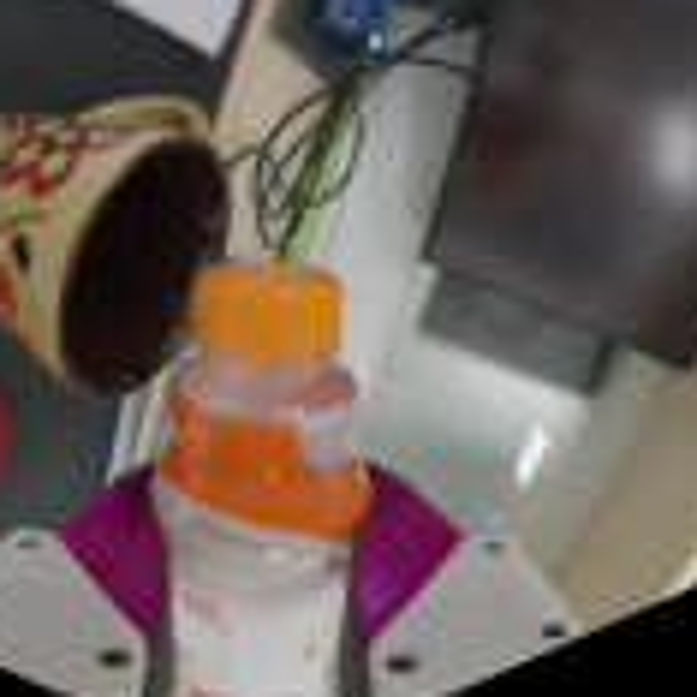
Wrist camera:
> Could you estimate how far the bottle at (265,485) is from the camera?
10.6 centimeters
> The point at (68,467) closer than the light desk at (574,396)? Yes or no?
Yes
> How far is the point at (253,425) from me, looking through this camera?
10.0 centimeters
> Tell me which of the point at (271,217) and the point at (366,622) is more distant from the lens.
The point at (271,217)
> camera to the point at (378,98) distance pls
50.4 centimeters
